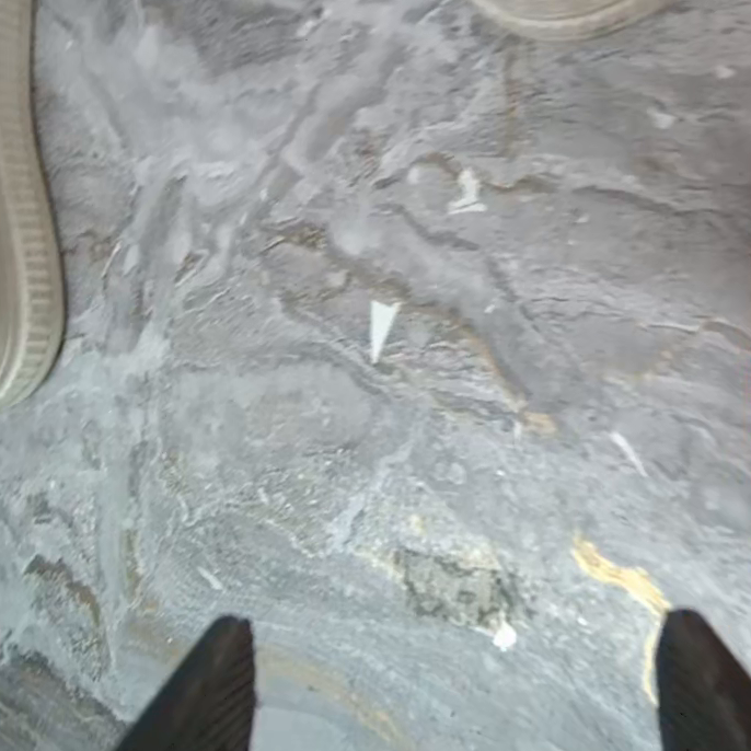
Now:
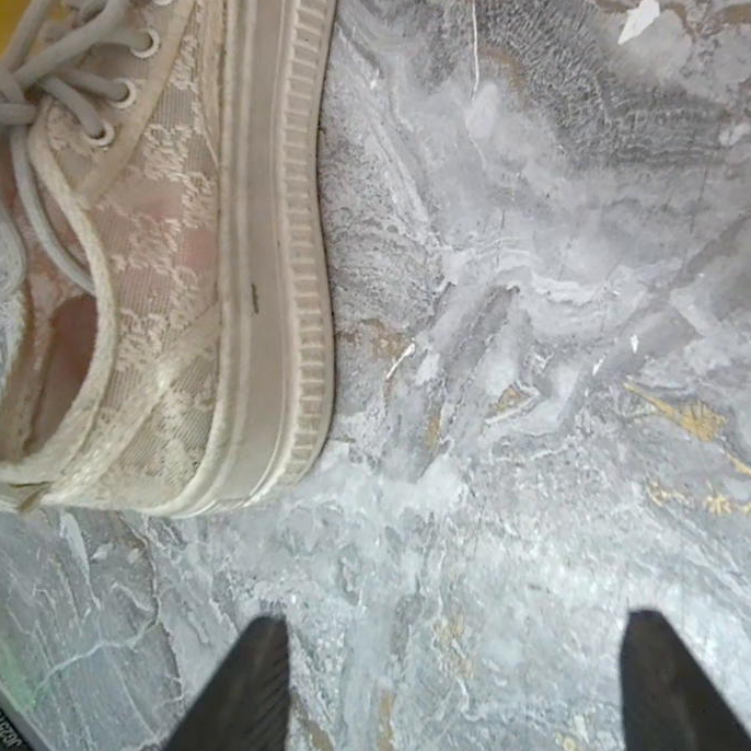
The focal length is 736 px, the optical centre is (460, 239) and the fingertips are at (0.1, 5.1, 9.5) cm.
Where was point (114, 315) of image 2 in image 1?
out of view
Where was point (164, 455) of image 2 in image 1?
out of view
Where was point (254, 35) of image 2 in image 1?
out of view
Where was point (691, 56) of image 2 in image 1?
out of view
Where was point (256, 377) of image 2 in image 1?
out of view
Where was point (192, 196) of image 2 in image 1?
out of view
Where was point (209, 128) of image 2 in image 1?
out of view
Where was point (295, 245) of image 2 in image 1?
[13, 180]
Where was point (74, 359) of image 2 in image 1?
out of view
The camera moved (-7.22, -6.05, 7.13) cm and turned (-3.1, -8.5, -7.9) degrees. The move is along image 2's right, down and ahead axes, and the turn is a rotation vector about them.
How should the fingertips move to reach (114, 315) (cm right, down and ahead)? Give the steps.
In image 1: out of view, so can't triangulate
Estimated depth: about 19.1 cm
Right of the camera: about -9.0 cm
Down from the camera: about 1.8 cm
From the fingertips = (right, down, depth) - fingertips = (-9.0, 1.8, 19.1) - (0.1, 5.1, 9.5) = (-9.1, -3.3, 9.6) cm
Between the fingers? no
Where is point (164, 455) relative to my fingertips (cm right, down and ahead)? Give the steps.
In image 1: out of view, so can't triangulate
Estimated depth: about 20.6 cm
Right of the camera: about -8.3 cm
Down from the camera: about 5.7 cm
From the fingertips = (right, down, depth) - fingertips = (-8.3, 5.7, 20.6) - (0.1, 5.1, 9.5) = (-8.4, 0.6, 11.1) cm
Between the fingers? no
